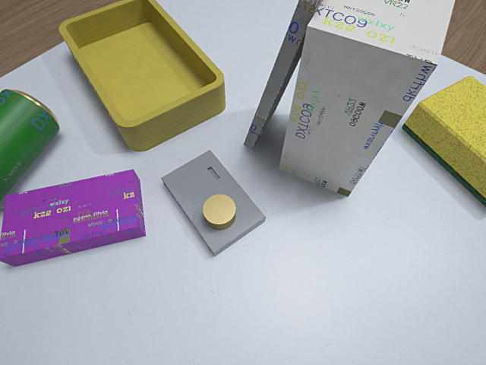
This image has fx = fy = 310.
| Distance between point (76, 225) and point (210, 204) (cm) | 10.4 centimetres |
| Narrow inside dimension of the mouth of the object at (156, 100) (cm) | 9.5 centimetres |
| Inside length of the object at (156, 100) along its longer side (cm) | 16.3 centimetres |
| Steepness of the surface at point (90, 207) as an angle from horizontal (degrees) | 0 degrees |
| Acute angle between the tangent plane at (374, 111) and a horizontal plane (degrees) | 90 degrees |
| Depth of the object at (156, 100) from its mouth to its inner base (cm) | 3.0 centimetres |
